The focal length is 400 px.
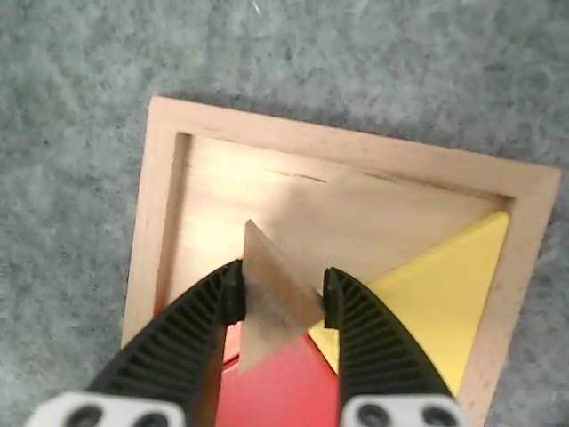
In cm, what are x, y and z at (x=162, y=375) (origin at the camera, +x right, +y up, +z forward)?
(-2.5, -3.5, 8.4)

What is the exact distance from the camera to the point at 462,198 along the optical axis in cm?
13.5

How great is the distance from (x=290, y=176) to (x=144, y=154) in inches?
2.24

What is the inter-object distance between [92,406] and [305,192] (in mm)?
96

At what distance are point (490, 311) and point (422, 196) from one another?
4.5 cm

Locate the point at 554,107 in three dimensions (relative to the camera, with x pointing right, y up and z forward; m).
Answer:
(0.087, 0.032, 0.128)

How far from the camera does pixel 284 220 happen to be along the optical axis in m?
0.152

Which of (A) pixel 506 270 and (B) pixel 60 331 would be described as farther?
(B) pixel 60 331

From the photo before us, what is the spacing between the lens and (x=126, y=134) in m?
0.163

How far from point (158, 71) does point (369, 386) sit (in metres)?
0.134

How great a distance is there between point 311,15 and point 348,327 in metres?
0.105

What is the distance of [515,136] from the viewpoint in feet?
0.432

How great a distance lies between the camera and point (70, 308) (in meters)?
0.185

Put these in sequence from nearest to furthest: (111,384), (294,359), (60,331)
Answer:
(111,384) < (294,359) < (60,331)

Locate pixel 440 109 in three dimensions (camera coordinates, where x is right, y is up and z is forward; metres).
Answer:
(0.053, 0.033, 0.136)

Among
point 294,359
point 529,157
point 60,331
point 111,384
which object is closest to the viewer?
point 111,384

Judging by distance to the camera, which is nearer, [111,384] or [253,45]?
[111,384]

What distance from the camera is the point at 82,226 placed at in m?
0.175

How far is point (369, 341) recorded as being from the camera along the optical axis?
9.4 centimetres

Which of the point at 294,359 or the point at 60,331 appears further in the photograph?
the point at 60,331

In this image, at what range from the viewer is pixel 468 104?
13.3cm

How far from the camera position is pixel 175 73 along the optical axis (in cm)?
15.6
